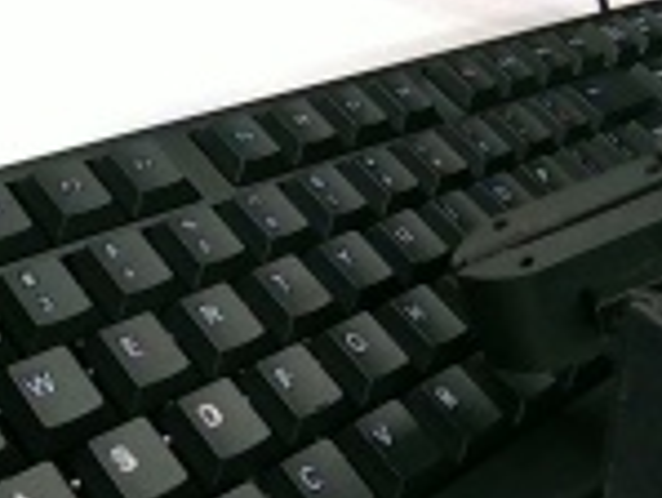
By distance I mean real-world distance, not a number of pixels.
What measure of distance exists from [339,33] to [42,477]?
0.21 meters

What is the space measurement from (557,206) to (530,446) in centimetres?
5.0

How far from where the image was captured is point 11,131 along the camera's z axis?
235 mm

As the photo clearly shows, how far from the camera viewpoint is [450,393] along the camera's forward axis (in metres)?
0.20

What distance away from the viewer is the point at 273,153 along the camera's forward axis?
0.23m

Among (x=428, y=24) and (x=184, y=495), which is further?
(x=428, y=24)

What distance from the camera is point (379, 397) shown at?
0.19 m

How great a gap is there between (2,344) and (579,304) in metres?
0.10

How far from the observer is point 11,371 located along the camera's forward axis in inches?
6.31

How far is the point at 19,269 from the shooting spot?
0.577ft

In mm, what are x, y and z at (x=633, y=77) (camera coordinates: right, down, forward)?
(95, -54, 322)

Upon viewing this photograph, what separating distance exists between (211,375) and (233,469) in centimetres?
2.1

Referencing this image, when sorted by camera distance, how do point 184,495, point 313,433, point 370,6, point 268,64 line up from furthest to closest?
point 370,6 > point 268,64 > point 313,433 > point 184,495

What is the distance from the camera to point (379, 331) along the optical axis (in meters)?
0.20

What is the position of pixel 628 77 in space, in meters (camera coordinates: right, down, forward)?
(0.092, -0.054, 0.319)

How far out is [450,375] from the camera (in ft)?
0.65

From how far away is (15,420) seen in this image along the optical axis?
0.517 feet

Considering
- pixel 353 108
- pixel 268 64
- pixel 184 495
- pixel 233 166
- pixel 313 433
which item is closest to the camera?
pixel 184 495

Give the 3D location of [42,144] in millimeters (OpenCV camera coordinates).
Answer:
(-72, -26, 236)

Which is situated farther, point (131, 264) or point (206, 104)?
point (206, 104)

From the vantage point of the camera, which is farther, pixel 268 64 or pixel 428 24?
pixel 428 24

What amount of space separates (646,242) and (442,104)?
4.71 inches
